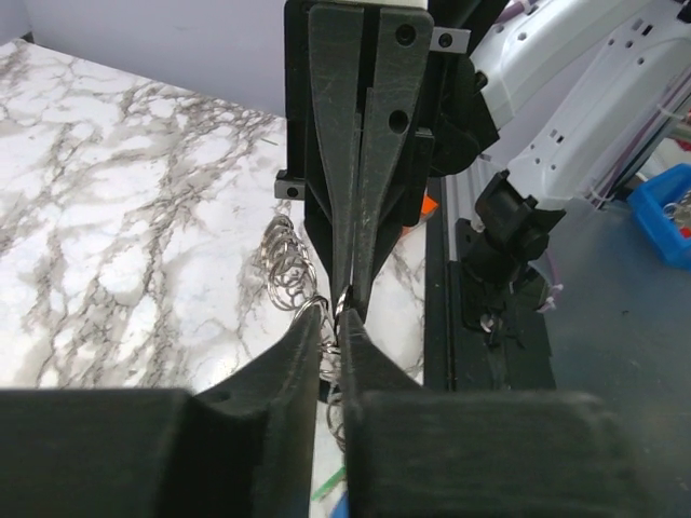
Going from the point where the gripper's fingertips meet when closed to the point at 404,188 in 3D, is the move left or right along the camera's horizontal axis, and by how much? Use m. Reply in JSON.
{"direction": "right", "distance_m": 0.034}

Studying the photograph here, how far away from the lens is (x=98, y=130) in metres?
0.583

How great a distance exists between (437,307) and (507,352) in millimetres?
97

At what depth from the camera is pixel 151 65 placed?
0.731 m

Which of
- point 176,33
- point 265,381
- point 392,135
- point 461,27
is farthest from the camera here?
point 176,33

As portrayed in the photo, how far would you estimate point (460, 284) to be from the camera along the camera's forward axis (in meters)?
0.549

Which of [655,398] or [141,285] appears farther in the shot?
[655,398]

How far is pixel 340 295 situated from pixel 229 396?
0.289ft

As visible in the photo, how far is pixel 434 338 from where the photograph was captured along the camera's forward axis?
498 mm

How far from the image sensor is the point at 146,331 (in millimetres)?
405

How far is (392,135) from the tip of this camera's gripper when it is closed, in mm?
77

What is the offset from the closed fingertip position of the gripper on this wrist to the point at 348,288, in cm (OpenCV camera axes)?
(0.6, -1.0, 1.0)

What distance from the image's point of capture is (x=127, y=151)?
569mm

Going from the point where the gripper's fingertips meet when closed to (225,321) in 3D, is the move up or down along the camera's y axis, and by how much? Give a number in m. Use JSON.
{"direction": "down", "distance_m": 0.040}

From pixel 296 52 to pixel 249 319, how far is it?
314mm

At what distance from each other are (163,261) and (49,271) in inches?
4.24

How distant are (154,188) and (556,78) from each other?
0.613 m

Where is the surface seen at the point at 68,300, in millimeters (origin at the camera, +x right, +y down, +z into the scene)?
(-272, 35, 407)

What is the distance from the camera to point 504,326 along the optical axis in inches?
20.24

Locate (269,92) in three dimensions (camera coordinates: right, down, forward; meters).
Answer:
(-0.137, -0.298, 0.730)

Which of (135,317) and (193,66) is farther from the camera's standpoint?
(193,66)

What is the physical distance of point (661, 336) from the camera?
57.7 centimetres

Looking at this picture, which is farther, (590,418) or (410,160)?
(410,160)

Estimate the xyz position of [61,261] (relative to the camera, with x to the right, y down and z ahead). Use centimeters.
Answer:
(-29.8, -0.3, 43.3)

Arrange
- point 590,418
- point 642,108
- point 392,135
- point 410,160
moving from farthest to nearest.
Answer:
point 642,108, point 410,160, point 392,135, point 590,418

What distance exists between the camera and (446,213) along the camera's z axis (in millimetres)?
655

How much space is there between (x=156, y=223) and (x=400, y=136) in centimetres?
41.1
